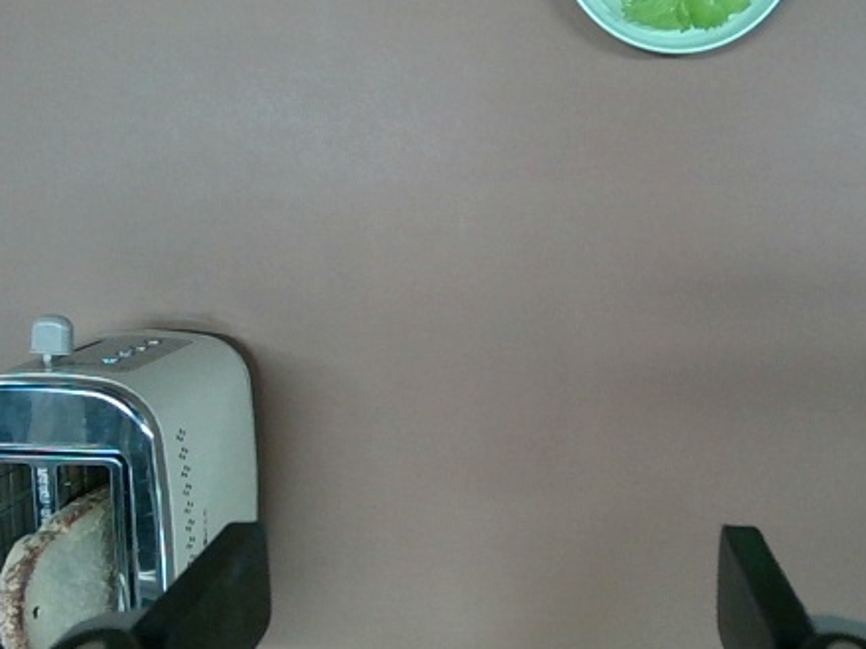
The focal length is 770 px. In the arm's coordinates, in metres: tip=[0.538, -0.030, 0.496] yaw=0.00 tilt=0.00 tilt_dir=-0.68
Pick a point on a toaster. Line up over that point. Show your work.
Toaster: pixel (143, 413)
Going straight down, the gripper lands at: (528, 303)
Error right in the image ≈ -0.250 m
Error up in the image ≈ -0.049 m
Image right, in the arm's axes = (cos(yaw), sin(yaw)) = (cos(0.00), sin(0.00)) = (1.000, 0.000)
Image up, in the arm's axes = (-sin(yaw), cos(yaw)) = (0.000, 1.000)
Move = error right × image right + error up × image up = -0.250 × (1.000, 0.000) + (-0.049) × (0.000, 1.000) = (-0.250, -0.049) m
Goal = tip + move = (0.538, -0.030) + (-0.250, -0.049) = (0.288, -0.079) m
Length of the move = √((-0.250)² + (-0.049)²) = 0.255 m
Lined up before moving (within 0.02 m)? 0.255 ≥ 0.02, so no
